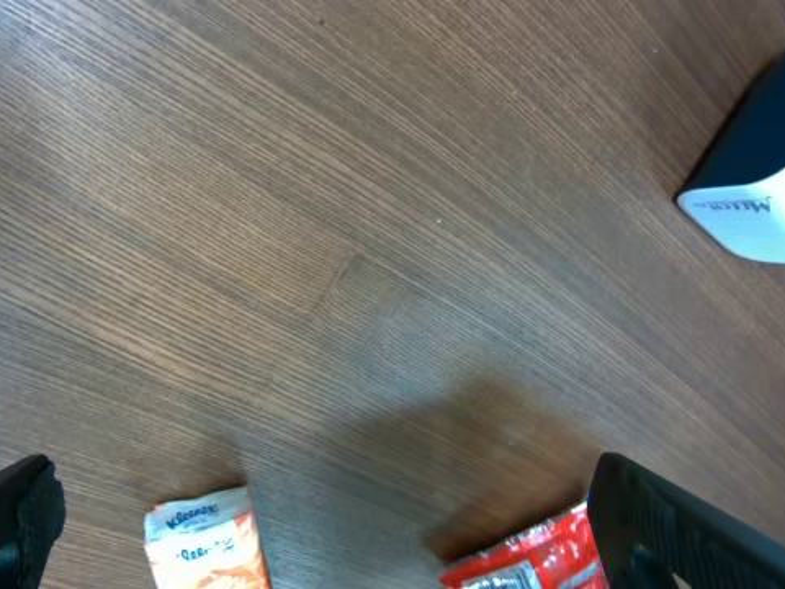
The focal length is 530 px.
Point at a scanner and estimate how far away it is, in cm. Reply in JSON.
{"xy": [784, 180], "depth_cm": 25.9}
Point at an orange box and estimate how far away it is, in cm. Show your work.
Pixel: (203, 540)
Endpoints: (148, 559), (257, 536)
Apparent span = √((257 − 148)² + (559 − 536)²) = 111 px
Actual span ≈ 5.2 cm
Distance = focal length × actual span ÷ apparent span = 530 × 5.2 ÷ 111 = 24.8 cm
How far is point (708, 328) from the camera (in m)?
0.348
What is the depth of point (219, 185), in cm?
23.7
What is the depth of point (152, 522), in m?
0.259
